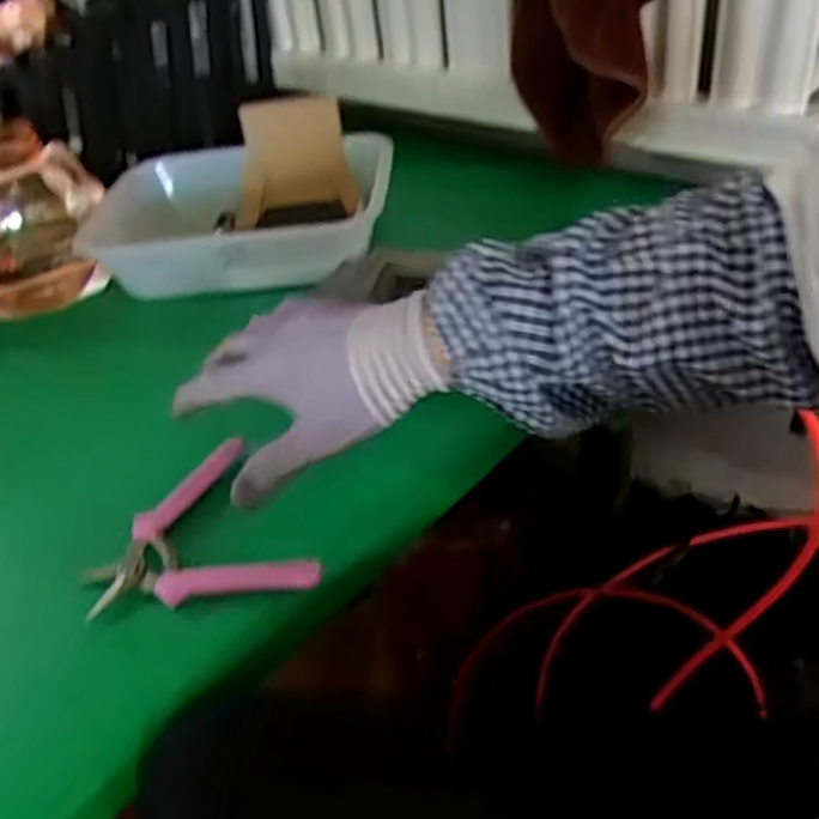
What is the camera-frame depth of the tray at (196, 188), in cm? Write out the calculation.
Edges: (75, 236), (385, 203)
Physical span across the view: about 29.7 cm
Span in the image = sqrt((385 - 75)^2 + (236 - 203)^2) = 312 px
Focal length: about 830 px
Distance = focal length * physical span / span in the image = 830 * 29.7 / 312 = 79.0 cm
